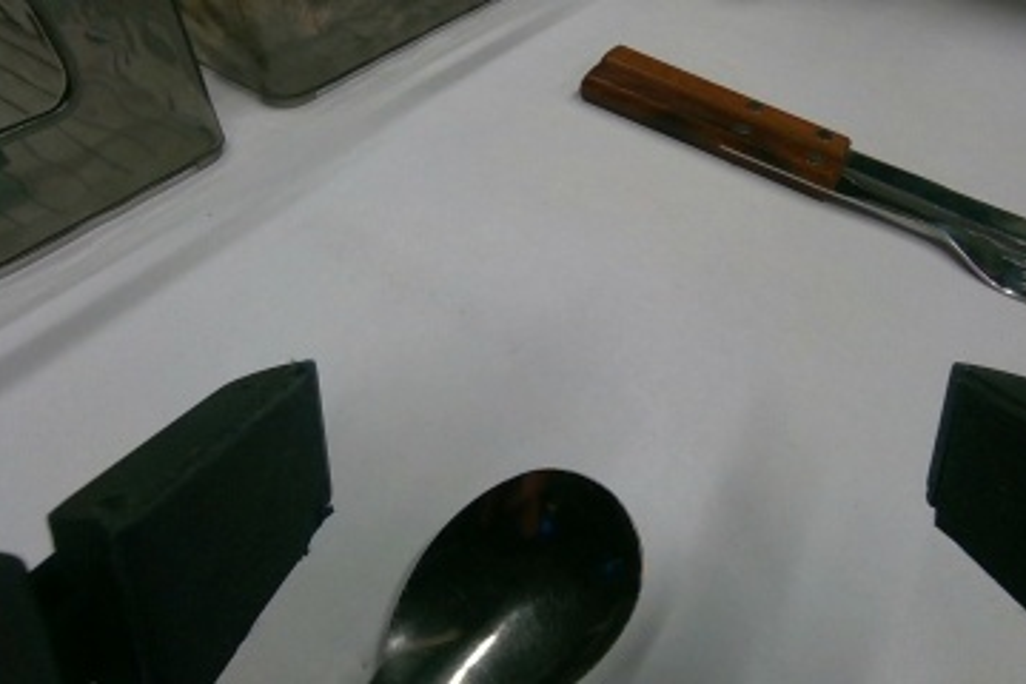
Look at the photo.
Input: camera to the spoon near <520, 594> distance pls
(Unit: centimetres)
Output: It's roughly 11 cm from the lens.
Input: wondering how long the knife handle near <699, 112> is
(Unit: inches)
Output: Estimated 4 in.
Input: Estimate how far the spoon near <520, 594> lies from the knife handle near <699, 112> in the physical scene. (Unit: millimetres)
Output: About 179 mm.
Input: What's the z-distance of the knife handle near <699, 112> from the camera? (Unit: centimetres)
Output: 22 cm from the camera.
